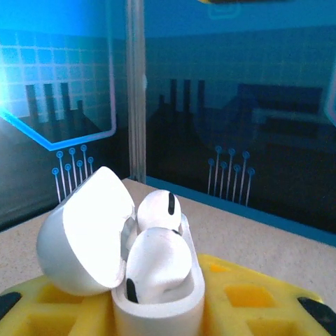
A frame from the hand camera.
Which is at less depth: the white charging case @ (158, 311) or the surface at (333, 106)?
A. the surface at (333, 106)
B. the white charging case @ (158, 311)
B
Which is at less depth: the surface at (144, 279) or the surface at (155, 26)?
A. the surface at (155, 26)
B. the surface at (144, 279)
B
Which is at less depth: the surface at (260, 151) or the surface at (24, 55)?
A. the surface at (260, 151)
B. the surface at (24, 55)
B
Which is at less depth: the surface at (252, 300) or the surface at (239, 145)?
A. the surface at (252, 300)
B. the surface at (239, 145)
A
